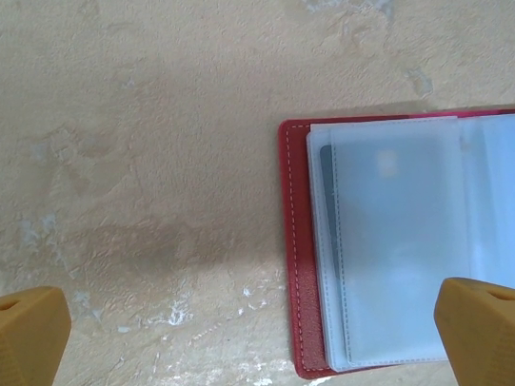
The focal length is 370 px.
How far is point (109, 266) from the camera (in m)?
0.148
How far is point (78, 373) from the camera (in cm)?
14.4
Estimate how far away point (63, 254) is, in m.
0.146
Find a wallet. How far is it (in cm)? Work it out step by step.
Position in the image: (404, 202)
Endpoints: (415, 115), (427, 360)
Size in pixels = sqrt((427 - 415)^2 + (360 - 115)^2) = 245 px
True size ≈ 10.1 cm
Distance = focal length * true size / size in pixels = 370 * 10.1 / 245 = 15.3 cm
